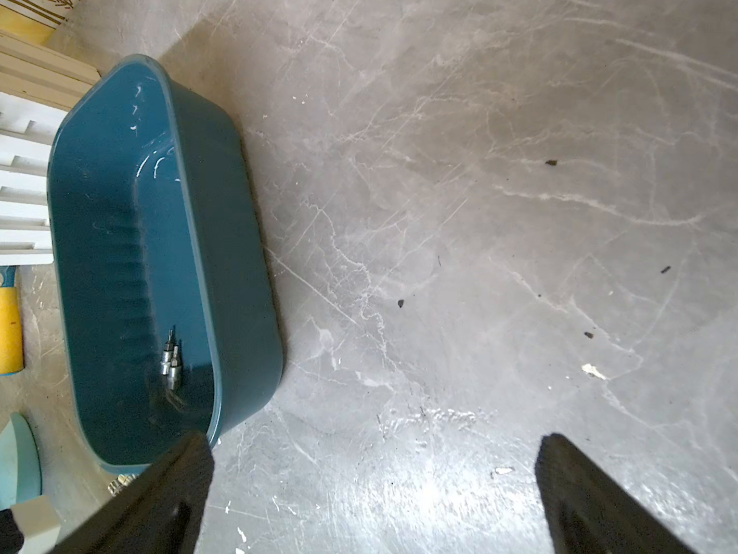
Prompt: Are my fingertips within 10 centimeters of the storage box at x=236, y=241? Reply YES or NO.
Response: NO

